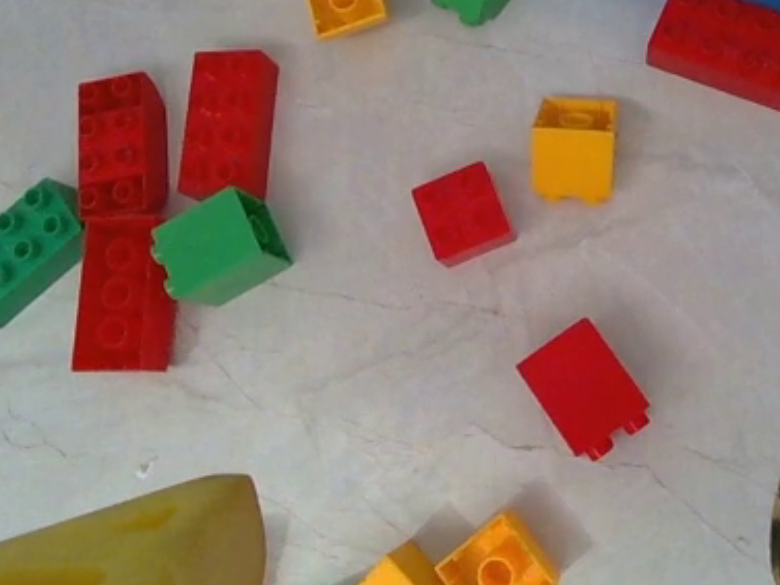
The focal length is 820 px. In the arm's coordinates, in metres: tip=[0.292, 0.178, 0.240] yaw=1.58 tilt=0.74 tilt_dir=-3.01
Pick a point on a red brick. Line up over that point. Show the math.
Red brick: pixel (582, 385)
Going straight down, the gripper lands at: (579, 460)
Error right in the picture ≈ 0.002 m
Error up in the picture ≈ 0.026 m
Picture right, in the arm's axes = (cos(yaw), sin(yaw)) = (cos(1.58), sin(1.58)) = (-0.009, 1.000)
Picture up, in the arm's axes = (-sin(yaw), cos(yaw)) = (-1.000, -0.009)
Move = error right × picture right + error up × picture up = 0.002 × (-0.009, 1.000) + 0.026 × (-1.000, -0.009) = (-0.026, 0.002) m
Goal = tip + move = (0.292, 0.178) + (-0.026, 0.002) = (0.266, 0.180) m
Length of the move = √((-0.026)² + 0.002²) = 0.026 m
Lined up before moving (within 0.02 m)? 0.026 ≥ 0.02, so no
